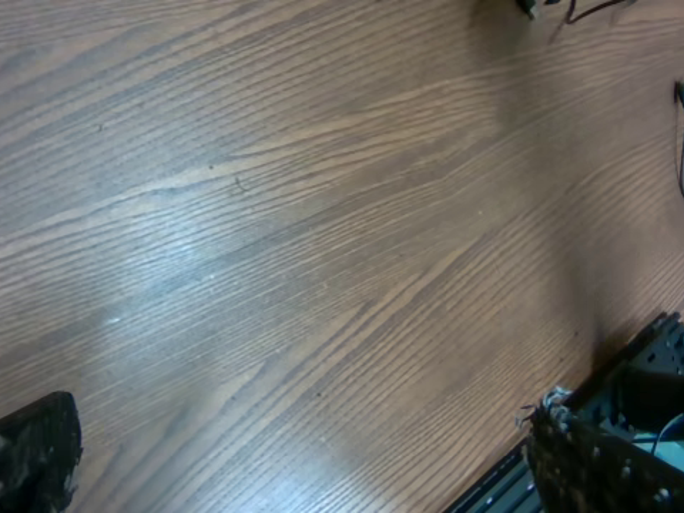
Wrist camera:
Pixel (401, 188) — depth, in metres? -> 0.449 m.
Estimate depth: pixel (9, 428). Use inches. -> 2.8 in.
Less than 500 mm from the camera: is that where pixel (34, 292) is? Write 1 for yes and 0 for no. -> 1
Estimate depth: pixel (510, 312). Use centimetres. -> The camera is 49.5 cm from pixel (510, 312).
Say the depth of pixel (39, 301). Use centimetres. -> Maybe 29.9 cm.
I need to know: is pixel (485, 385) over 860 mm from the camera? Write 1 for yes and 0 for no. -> 0
